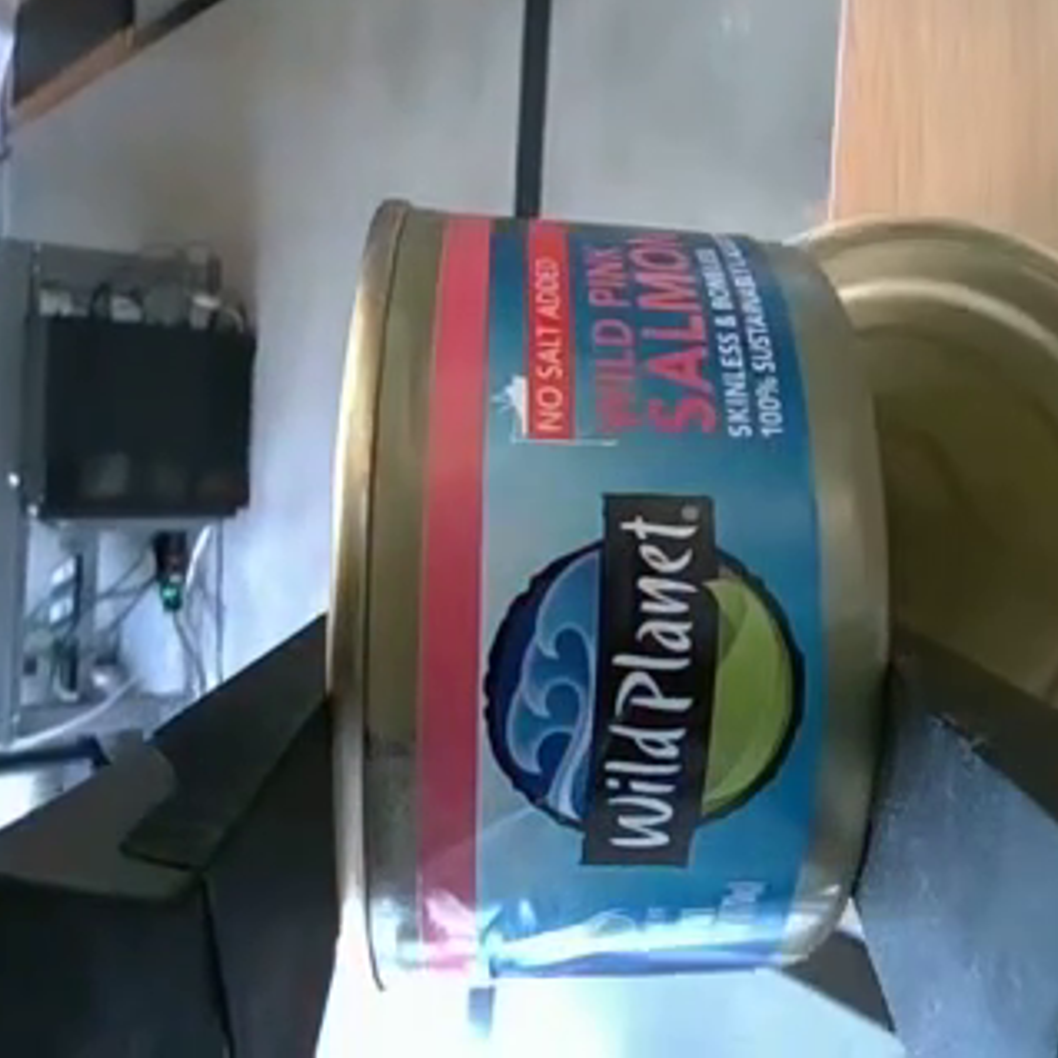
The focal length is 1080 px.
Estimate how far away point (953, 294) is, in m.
0.13
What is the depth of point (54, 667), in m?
3.02
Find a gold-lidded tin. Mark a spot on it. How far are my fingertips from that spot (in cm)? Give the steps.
Where the fingertips would meet: at (596, 657), depth ~ 11.0 cm
Gold-lidded tin: at (610, 620), depth ~ 8.4 cm
Forward = object depth - fingertip depth = 8.4 - 11.0 = -2.6 cm
Right of the fingertips ~ -0.1 cm
Down from the fingertips ~ -0.7 cm
Distance = sqrt(forward**2 + right**2 + down**2) = sqrt((-2.6)**2 + (-0.1)**2 + (-0.7)**2) = 2.7 cm
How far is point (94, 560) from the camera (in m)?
2.91
